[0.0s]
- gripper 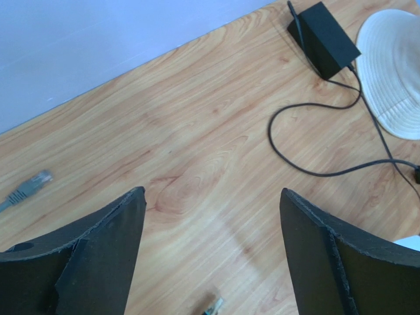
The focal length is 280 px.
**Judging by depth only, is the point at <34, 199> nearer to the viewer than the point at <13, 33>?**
no

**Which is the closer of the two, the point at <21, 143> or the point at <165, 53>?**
the point at <21, 143>

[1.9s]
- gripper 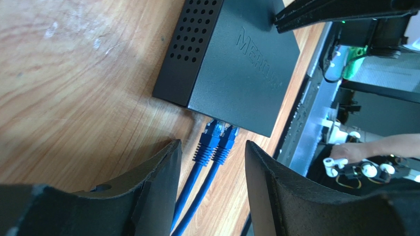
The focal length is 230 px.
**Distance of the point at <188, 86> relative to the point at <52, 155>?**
2.5 in

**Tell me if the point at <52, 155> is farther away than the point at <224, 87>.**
no

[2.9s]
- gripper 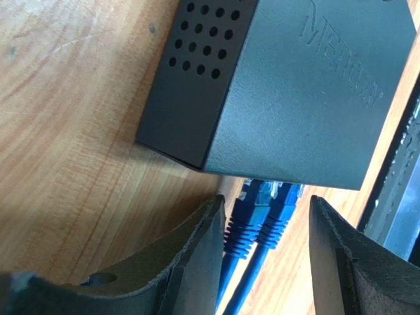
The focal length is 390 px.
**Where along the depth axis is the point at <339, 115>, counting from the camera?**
6.2 in

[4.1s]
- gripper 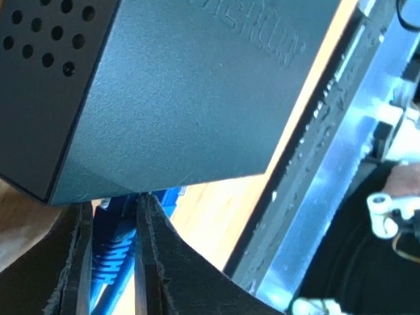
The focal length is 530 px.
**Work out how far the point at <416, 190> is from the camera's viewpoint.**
40.5 in

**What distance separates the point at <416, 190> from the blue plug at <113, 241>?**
38.4 in

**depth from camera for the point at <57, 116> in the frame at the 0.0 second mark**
12.0 in

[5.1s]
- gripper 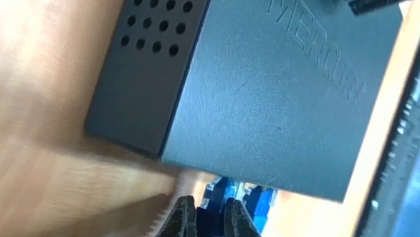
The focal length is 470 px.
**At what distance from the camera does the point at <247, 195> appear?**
6.4 in

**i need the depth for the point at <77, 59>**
4.3 in

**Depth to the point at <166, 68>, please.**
4.2 in

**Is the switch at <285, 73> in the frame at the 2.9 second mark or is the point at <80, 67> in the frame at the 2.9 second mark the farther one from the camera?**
the switch at <285, 73> in the frame at the 2.9 second mark

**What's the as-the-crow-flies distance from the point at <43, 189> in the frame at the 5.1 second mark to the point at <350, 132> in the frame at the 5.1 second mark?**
5.6 in

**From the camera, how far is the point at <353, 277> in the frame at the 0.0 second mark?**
2.8 in

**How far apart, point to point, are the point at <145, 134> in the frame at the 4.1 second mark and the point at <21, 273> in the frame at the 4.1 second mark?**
1.6 in

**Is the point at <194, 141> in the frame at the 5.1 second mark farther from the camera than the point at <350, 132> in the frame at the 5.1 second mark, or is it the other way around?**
the point at <350, 132> in the frame at the 5.1 second mark

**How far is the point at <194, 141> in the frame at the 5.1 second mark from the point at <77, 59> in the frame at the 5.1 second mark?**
1.3 in

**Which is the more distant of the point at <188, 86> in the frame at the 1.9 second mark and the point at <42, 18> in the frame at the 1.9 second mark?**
the point at <188, 86> in the frame at the 1.9 second mark

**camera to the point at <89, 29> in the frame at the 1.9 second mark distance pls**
3.4 in

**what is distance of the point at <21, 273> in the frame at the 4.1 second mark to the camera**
3.4 in

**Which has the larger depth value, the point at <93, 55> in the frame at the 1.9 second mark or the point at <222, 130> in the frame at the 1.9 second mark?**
the point at <222, 130> in the frame at the 1.9 second mark

